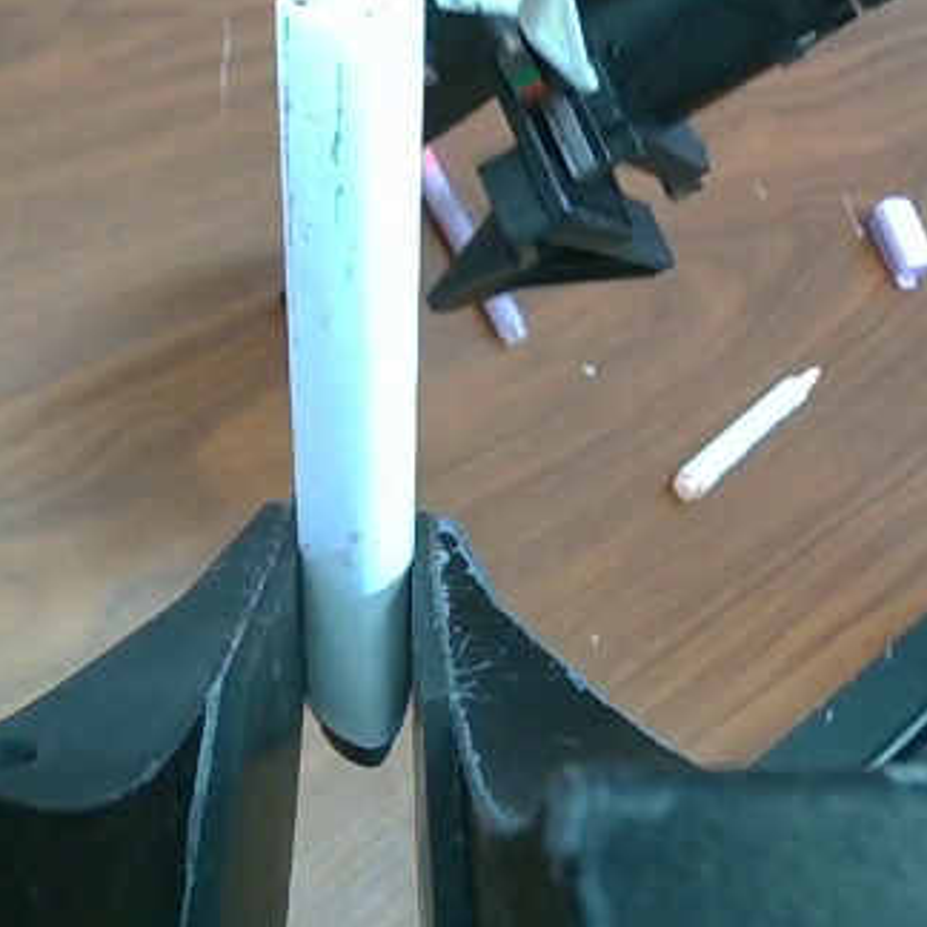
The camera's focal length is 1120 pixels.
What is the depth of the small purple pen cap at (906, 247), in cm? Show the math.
Actual size ≈ 4.4 cm
Endpoints: (883, 201), (922, 277)
Size in the image = sqrt((922 - 883)^2 + (277 - 201)^2) = 85 px
Distance from the camera = focal length * actual size / size in the image = 1120 * 4.4 / 85 = 58.0 cm
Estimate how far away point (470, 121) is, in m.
0.494
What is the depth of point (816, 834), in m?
0.033
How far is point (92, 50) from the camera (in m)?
0.427
